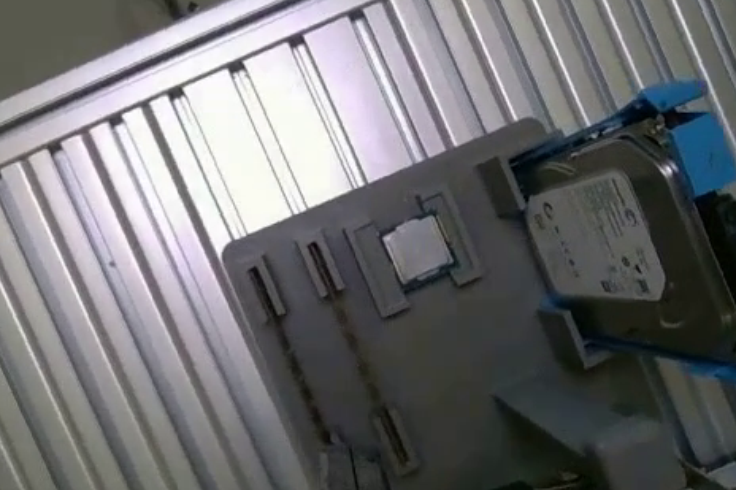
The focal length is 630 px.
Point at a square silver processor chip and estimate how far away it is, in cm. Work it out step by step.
Position in the image: (416, 245)
Edges: (406, 221), (429, 276)
Span in the image = √((429 − 406)² + (276 − 221)²) = 60 px
True span ≈ 3.5 cm
Depth = focal length × true span / span in the image = 630 × 3.5 / 60 = 36.8 cm
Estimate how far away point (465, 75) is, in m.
0.375
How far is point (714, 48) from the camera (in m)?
0.378
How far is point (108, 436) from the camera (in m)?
0.377
